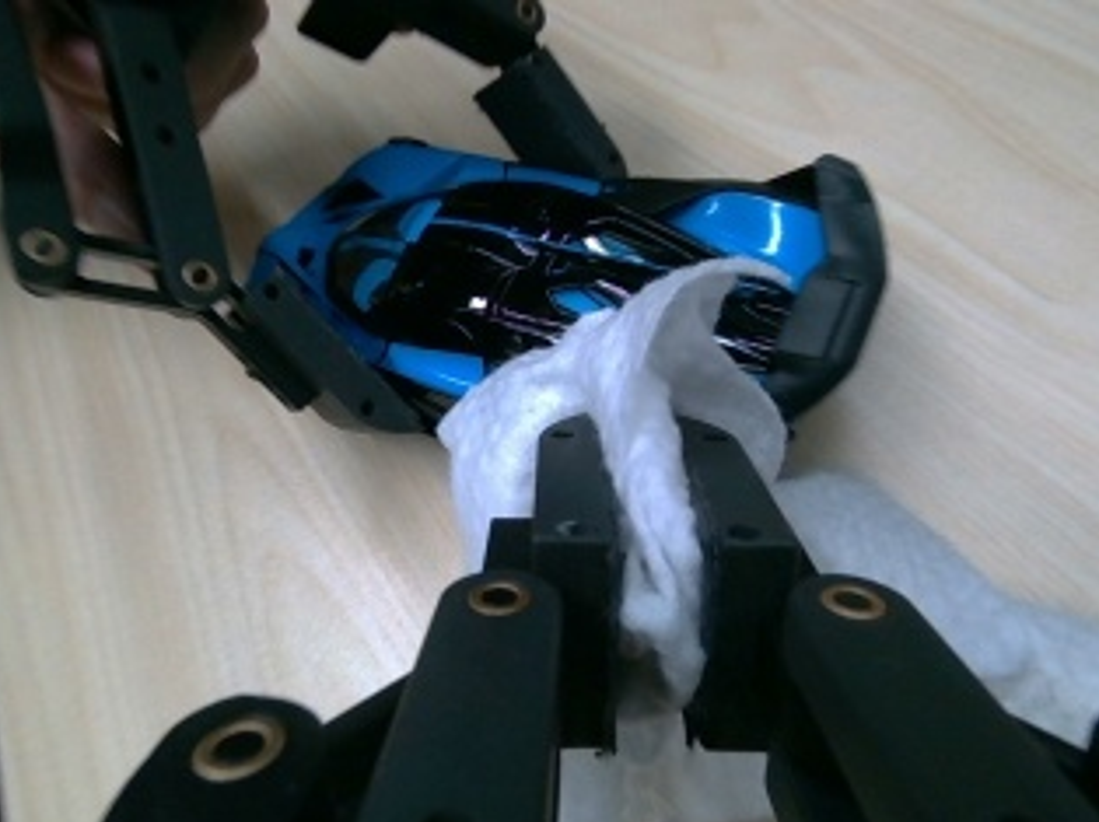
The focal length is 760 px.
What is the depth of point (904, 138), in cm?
18.4
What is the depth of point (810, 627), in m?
0.064
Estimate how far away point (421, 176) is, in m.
0.163
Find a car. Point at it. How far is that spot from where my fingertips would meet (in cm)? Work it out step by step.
Where the fingertips would meet: at (615, 464), depth ≈ 11.2 cm
Car: at (449, 253), depth ≈ 15.5 cm
Forward = object depth − fingertip depth = 15.5 − 11.2 = 4.3 cm
Right of the fingertips ≈ -3.0 cm
Down from the fingertips ≈ -4.0 cm
Distance = √(forward² + right² + down²) = √(4.3² + (-3.0)² + (-4.0)²) = 6.6 cm
